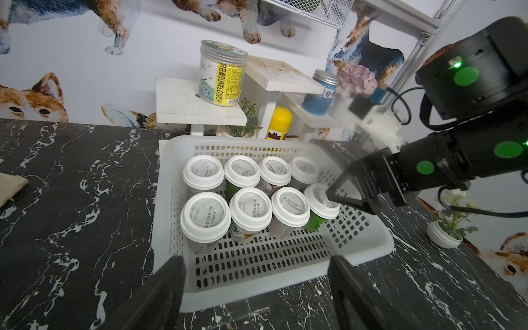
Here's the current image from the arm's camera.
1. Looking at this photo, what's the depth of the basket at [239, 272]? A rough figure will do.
Approximately 29 centimeters
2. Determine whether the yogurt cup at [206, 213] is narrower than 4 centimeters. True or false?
False
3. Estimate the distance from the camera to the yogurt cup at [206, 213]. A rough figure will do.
Approximately 27 centimeters
